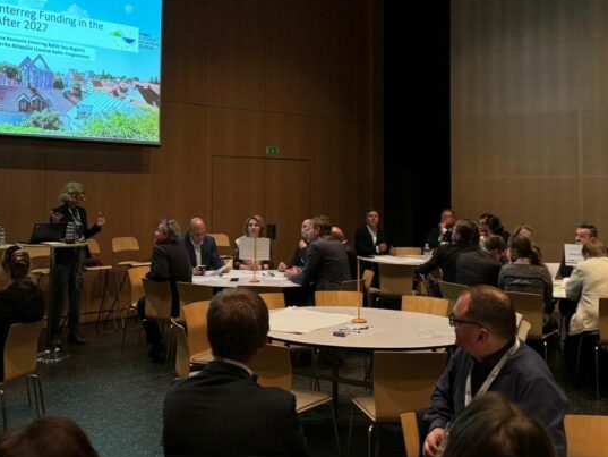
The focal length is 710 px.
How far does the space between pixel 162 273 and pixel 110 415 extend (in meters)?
1.71

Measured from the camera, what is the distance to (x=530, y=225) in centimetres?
1079

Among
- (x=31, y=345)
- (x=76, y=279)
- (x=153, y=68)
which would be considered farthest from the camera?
(x=153, y=68)

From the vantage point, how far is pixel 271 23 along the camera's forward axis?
36.1ft

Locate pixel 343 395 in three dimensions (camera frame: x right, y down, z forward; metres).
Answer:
(0.33, 1.43, 6.16)

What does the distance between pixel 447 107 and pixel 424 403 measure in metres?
9.69

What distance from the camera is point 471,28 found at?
11512 millimetres

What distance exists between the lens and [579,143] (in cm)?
1044

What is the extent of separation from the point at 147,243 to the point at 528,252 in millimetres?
5065

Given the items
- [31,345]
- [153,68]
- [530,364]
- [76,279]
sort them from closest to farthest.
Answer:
1. [530,364]
2. [31,345]
3. [76,279]
4. [153,68]

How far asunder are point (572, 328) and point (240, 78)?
20.2 ft

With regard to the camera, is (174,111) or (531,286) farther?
(174,111)

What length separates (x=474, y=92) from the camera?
37.7ft

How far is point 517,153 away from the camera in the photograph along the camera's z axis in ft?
36.1

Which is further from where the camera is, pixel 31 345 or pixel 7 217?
pixel 7 217

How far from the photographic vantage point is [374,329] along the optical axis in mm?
4770

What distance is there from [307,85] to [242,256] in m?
4.73

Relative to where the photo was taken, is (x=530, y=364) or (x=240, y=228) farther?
(x=240, y=228)

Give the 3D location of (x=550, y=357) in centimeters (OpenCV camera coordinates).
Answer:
(255, 134, 762)

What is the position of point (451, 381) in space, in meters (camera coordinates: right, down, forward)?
(0.63, 0.66, 3.15)

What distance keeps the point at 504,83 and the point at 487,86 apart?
0.28 m

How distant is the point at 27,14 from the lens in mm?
7784

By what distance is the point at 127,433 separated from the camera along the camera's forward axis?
4828 millimetres
